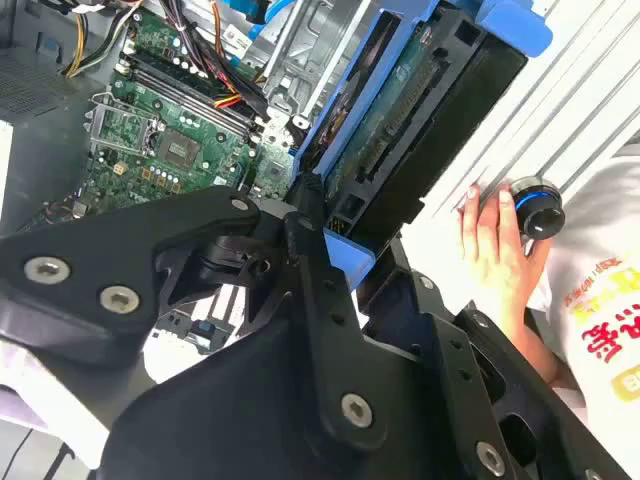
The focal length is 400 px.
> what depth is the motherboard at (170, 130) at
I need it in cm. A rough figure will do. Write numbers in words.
forty-four centimetres
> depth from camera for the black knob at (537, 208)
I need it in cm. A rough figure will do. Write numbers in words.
forty-five centimetres
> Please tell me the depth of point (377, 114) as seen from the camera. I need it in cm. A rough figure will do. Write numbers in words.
twelve centimetres
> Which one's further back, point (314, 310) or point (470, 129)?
point (470, 129)
